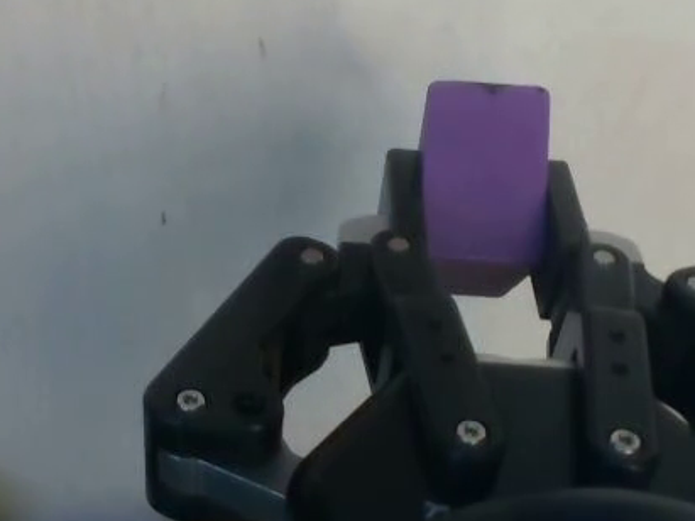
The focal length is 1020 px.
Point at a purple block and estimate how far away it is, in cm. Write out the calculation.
Location: (482, 132)
Opposite edges: (479, 293), (486, 85)
Span in pixels = sqrt((486 - 479)^2 + (293 - 85)^2) = 208 px
Physical span ≈ 4.2 cm
Distance from the camera = focal length * physical span / span in pixels = 1020 * 4.2 / 208 = 20.6 cm
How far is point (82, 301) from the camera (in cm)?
37.0
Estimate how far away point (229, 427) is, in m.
0.148
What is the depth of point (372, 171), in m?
0.347
